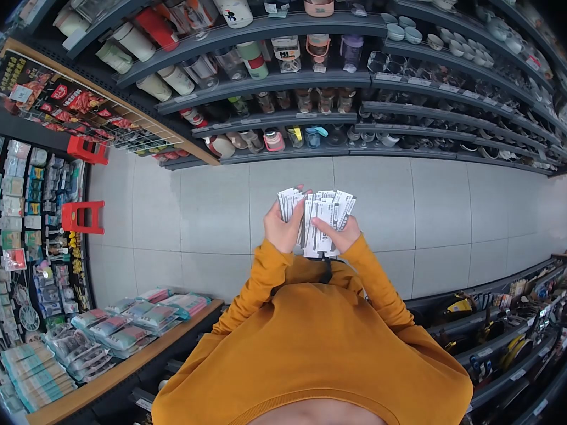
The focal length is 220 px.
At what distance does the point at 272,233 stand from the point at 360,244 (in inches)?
6.56

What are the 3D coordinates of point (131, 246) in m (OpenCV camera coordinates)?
(-1.487, 0.327, 1.731)

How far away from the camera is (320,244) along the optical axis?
16.57 inches

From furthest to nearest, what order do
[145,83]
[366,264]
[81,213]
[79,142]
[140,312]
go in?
[81,213], [79,142], [140,312], [145,83], [366,264]

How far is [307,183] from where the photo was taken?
1558 mm

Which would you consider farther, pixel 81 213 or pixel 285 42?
pixel 81 213

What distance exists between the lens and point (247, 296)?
0.381m

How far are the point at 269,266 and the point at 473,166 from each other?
1.961 meters

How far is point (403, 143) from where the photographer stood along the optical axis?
1217 mm

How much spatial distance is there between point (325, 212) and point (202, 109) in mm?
875

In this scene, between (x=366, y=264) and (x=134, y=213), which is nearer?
(x=366, y=264)

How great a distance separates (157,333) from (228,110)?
1.165 meters

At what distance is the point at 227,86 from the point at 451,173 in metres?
1.687

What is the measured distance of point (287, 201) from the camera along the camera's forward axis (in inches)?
15.55

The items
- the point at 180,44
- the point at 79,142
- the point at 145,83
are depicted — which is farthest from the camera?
the point at 79,142

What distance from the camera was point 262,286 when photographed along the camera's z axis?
37.2cm

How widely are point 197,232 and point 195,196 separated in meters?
0.284

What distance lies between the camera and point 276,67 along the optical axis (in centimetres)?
68.0

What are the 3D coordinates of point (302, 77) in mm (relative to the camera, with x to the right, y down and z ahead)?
(73, -493, 680)

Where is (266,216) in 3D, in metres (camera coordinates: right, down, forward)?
(-0.029, 0.008, 0.389)

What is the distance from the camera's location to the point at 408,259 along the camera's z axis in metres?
1.384

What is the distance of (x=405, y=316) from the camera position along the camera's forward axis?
0.367 metres

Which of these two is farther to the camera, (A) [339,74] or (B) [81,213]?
(B) [81,213]
